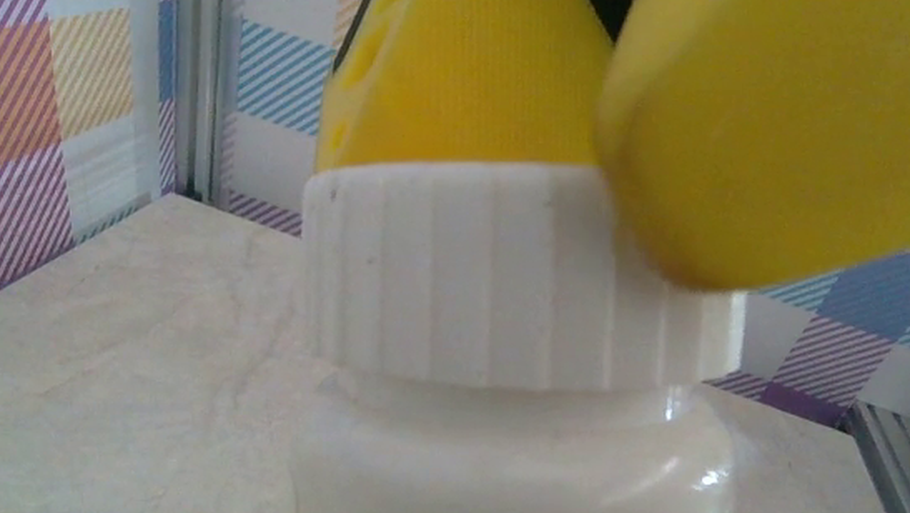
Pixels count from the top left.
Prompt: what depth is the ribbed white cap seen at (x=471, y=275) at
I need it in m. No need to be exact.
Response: about 0.05 m

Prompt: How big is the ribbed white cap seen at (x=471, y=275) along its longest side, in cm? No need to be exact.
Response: about 3 cm

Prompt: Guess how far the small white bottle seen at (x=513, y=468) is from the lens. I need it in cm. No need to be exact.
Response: about 5 cm

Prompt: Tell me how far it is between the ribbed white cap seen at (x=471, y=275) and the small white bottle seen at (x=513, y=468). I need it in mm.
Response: about 15 mm

